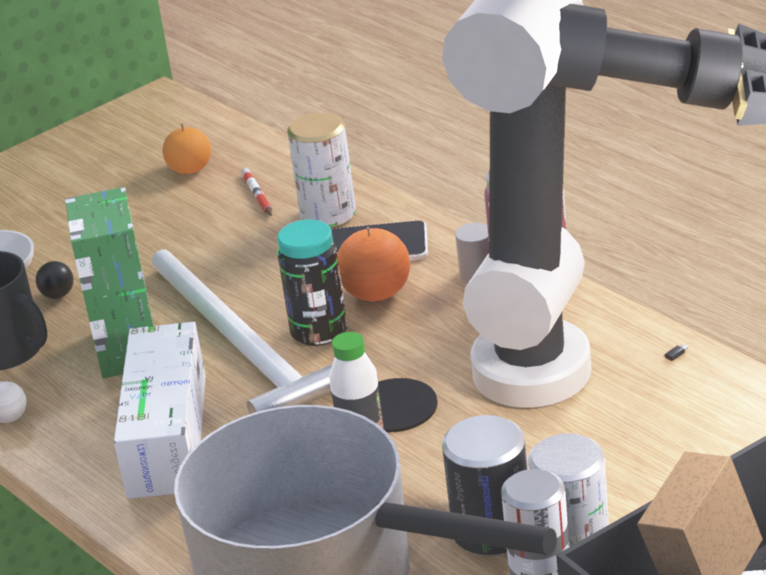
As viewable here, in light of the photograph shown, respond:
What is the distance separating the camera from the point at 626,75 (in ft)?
5.474

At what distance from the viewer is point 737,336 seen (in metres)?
3.345

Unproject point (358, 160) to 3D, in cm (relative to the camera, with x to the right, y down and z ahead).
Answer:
(-4.9, -25.5, 399.2)

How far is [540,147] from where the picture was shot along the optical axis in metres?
1.836

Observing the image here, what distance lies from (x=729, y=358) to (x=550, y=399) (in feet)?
0.635

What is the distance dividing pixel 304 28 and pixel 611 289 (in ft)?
4.337

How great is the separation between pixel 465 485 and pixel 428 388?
10.80 inches

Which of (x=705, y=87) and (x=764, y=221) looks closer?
(x=705, y=87)

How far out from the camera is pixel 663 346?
2.042m

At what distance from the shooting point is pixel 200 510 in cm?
181.3

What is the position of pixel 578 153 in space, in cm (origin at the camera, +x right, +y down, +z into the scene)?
(38.6, -26.5, 392.1)

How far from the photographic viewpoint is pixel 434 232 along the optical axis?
2278 mm

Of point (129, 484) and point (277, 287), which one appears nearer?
point (129, 484)

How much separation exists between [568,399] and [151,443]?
0.417m

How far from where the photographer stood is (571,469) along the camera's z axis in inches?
66.83

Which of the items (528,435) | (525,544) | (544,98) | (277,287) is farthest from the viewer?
(277,287)

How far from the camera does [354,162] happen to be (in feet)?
13.086
